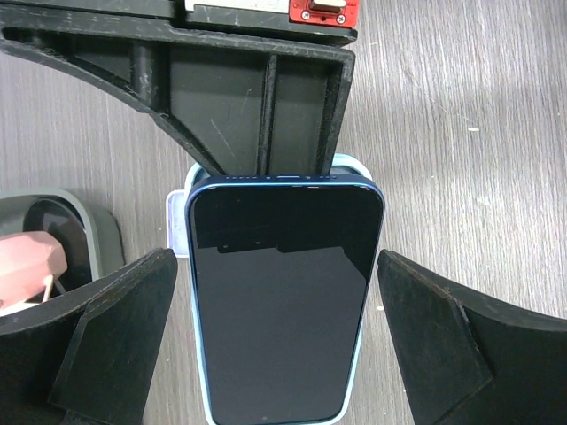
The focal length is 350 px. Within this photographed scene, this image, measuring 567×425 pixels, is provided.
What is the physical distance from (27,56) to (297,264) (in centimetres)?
10.5

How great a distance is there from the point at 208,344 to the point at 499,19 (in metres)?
0.35

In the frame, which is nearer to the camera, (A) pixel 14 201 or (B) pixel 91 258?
(B) pixel 91 258

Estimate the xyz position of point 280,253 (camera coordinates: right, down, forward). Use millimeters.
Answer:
(-2, 15, 130)

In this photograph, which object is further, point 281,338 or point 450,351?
point 281,338

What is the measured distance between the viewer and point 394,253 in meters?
0.14

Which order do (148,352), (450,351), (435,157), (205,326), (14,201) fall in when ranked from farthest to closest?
(14,201), (435,157), (205,326), (148,352), (450,351)

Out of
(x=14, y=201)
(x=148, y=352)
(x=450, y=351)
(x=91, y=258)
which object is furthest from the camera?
(x=14, y=201)

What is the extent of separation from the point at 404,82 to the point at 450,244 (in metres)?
0.16

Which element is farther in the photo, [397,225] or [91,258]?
[91,258]

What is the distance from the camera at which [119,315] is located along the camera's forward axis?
96mm

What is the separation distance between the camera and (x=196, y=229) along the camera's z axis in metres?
0.12

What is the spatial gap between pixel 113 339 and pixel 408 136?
0.30 metres

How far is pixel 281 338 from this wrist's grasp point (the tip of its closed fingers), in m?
0.04

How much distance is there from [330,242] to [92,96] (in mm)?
435

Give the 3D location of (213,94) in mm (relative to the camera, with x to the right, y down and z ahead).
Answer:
(-23, -39, 113)

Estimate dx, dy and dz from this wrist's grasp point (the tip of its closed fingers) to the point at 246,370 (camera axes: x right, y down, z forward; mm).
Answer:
(-14, 54, 11)

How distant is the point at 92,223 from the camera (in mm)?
365

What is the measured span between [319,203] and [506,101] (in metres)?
0.27

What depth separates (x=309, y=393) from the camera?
0.556ft

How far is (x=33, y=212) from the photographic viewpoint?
422mm

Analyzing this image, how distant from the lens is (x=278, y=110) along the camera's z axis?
11.6 centimetres

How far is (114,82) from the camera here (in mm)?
102

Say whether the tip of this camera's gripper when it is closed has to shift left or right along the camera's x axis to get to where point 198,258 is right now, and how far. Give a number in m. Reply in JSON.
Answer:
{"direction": "left", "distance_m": 0.028}

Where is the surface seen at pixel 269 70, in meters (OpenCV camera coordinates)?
(-0.004, -0.044, 0.106)

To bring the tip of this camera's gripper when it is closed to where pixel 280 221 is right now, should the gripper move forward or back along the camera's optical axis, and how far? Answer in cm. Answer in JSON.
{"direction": "back", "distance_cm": 2.6}

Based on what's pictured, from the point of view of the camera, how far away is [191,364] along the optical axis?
1.294 ft
